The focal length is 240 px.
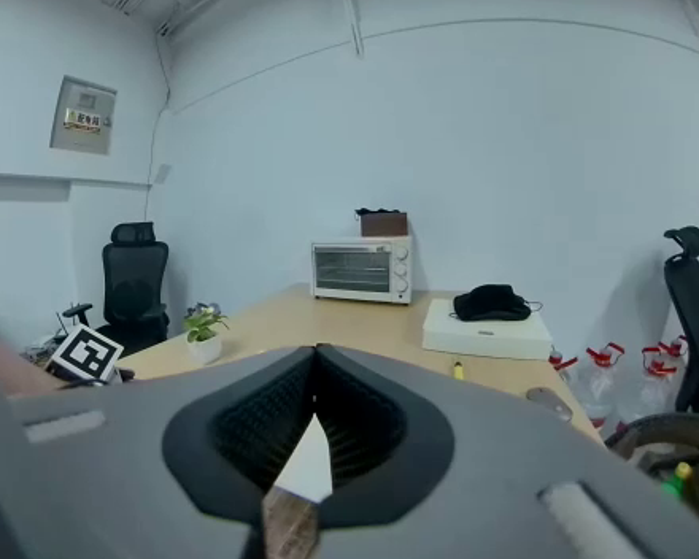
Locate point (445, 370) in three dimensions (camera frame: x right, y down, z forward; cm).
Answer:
(21.6, 20.9, 53.3)

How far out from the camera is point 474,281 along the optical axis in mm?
1074

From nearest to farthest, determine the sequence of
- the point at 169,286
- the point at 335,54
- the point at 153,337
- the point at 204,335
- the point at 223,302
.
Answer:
the point at 204,335 → the point at 335,54 → the point at 153,337 → the point at 223,302 → the point at 169,286

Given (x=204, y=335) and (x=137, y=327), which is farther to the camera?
(x=137, y=327)

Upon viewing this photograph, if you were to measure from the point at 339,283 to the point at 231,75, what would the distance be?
5.271 ft

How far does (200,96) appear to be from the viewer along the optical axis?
1.256m

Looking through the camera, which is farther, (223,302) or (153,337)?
(223,302)

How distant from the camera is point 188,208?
4.902 ft

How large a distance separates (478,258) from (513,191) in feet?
1.105

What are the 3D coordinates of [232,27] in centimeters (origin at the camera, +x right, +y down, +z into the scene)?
(-83.8, -185.7, 105.3)

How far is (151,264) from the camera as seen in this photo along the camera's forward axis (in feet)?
4.225

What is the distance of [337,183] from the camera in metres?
1.146

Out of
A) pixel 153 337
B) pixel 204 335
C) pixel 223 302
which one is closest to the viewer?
pixel 204 335

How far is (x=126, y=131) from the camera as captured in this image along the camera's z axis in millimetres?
1131

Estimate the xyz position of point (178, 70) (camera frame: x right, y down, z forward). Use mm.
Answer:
(-1455, -1754, 1258)

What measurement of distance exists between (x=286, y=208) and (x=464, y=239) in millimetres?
922

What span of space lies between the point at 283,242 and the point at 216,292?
68.8 cm

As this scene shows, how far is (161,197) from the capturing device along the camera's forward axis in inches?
60.53

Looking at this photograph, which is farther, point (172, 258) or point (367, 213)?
point (172, 258)

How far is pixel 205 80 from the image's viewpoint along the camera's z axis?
1.216m

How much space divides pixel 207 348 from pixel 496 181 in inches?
48.48

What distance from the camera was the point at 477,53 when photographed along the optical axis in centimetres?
79.3

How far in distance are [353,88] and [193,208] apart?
137.0 centimetres
